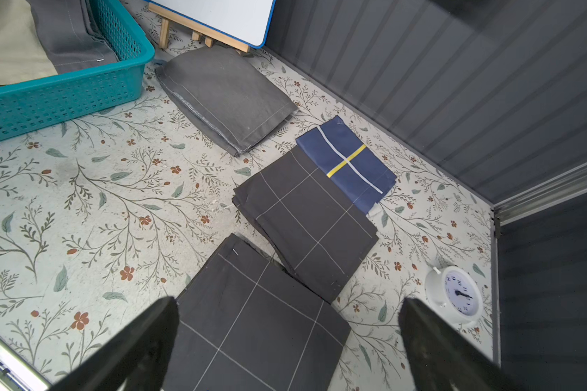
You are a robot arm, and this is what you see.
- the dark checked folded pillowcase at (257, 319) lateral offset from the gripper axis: 5cm to the left
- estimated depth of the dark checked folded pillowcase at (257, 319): 33cm
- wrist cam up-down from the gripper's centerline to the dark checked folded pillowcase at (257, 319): 23cm down
